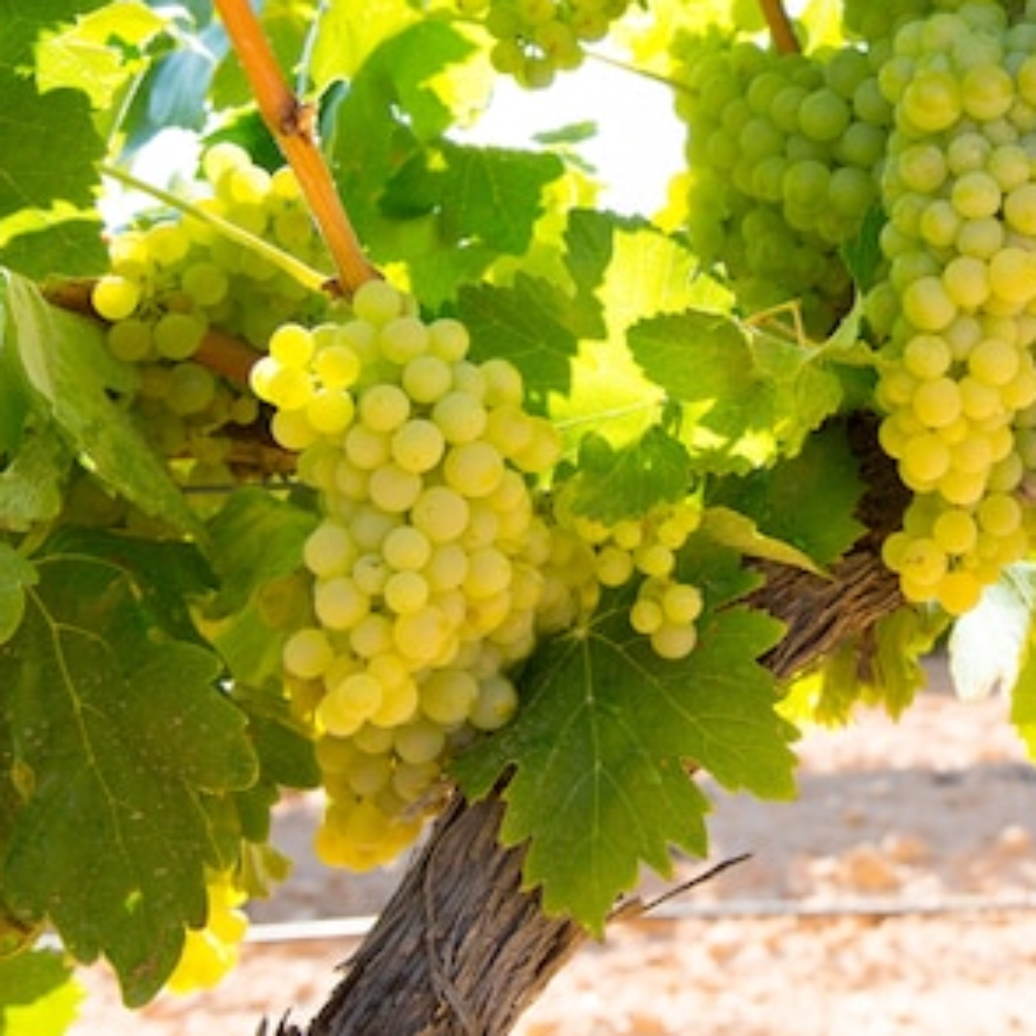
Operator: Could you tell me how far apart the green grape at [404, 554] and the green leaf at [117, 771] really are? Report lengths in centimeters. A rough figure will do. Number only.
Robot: 15
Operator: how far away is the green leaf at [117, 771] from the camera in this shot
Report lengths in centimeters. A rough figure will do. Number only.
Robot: 108
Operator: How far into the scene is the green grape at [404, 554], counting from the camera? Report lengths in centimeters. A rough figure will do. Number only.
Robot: 100
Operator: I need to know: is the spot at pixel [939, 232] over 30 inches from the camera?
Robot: Yes.
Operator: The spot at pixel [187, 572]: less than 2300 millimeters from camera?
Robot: Yes.
